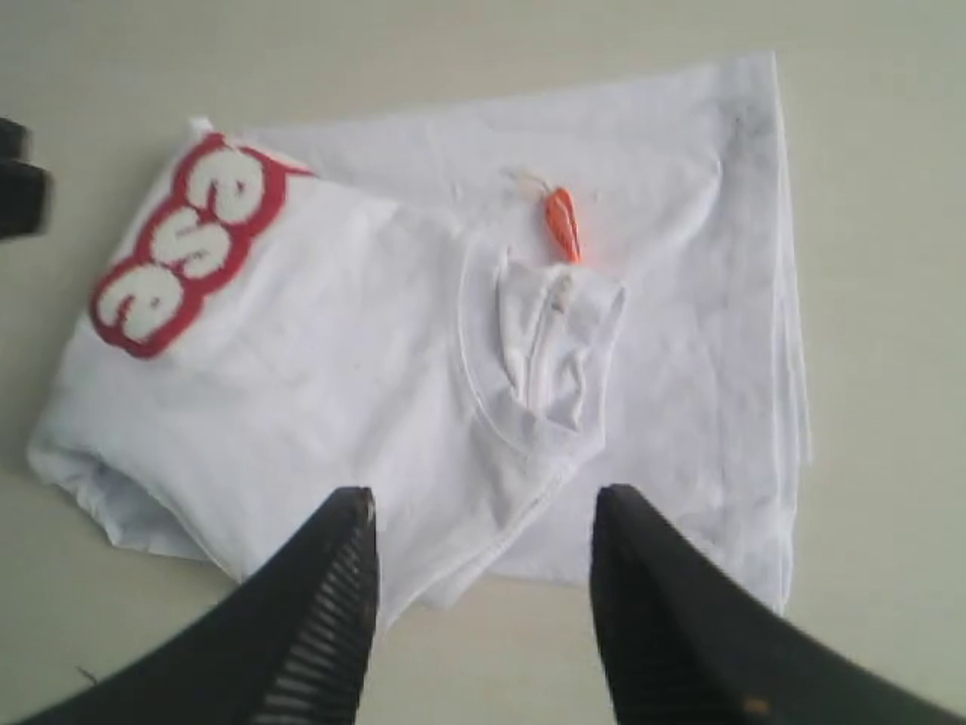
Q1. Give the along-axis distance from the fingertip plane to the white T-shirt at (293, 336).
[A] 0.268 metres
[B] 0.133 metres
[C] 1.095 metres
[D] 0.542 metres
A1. A

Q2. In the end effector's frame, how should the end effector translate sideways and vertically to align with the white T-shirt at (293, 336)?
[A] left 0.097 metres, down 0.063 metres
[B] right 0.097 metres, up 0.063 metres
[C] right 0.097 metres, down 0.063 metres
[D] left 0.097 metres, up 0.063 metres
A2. A

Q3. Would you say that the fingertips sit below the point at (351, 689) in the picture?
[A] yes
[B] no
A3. B

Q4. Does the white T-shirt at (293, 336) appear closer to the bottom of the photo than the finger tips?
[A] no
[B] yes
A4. A

